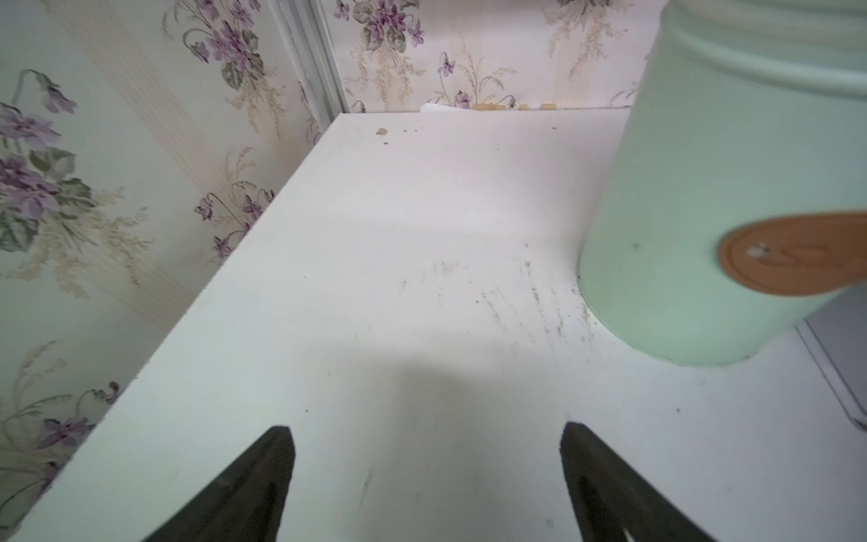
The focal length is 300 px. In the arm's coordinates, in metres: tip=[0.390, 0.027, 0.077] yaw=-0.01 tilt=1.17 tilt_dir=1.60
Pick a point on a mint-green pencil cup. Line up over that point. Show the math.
Mint-green pencil cup: pixel (745, 142)
Going straight down, the gripper lands at: (445, 477)
Gap right in the picture ≈ 0.104 m
Gap up in the picture ≈ 0.064 m
Picture right, in the arm's axes = (cos(yaw), sin(yaw)) = (cos(-0.01), sin(-0.01)) = (1.000, -0.010)
Picture up, in the arm's axes = (-sin(yaw), cos(yaw)) = (0.010, 1.000)
Move = gap right × picture right + gap up × picture up = 0.104 × (1.000, -0.010) + 0.064 × (0.010, 1.000) = (0.105, 0.063) m
Target = tip + move = (0.390, 0.027) + (0.105, 0.063) = (0.495, 0.090) m
Distance to move = √(0.105² + 0.063²) = 0.122 m
Already lined up (within 0.02 m)? 0.122 ≥ 0.02, so no
